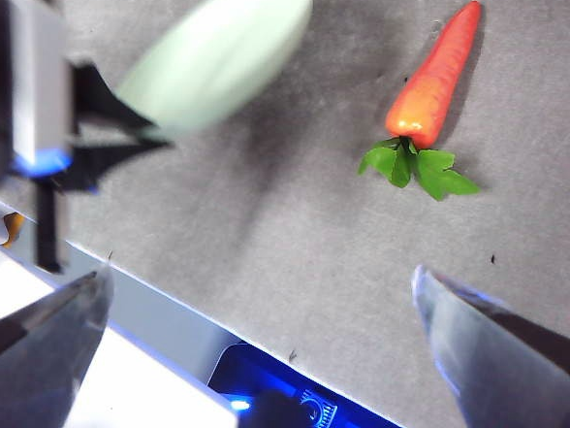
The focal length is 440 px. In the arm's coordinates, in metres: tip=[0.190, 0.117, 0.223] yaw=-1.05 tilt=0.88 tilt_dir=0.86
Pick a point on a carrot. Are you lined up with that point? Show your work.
Carrot: pixel (431, 82)
Where the gripper would land if lowered vertically: (377, 349)
Gap right in the picture ≈ 0.067 m
Gap up in the picture ≈ 0.185 m
Picture right, in the arm's axes = (cos(yaw), sin(yaw)) = (cos(-1.05), sin(-1.05)) = (0.498, -0.867)
Picture up, in the arm's axes = (-sin(yaw), cos(yaw)) = (0.867, 0.498)
Move = gap right · picture right + gap up · picture up = 0.067 · (0.498, -0.867) + 0.185 · (0.867, 0.498) = (0.194, 0.034) m
Goal = tip + move = (0.190, 0.117) + (0.194, 0.034) = (0.384, 0.151) m
Distance to move = √(0.194² + 0.034²) = 0.197 m
Lined up (within 0.02 m)? 0.197 ≥ 0.02, so no
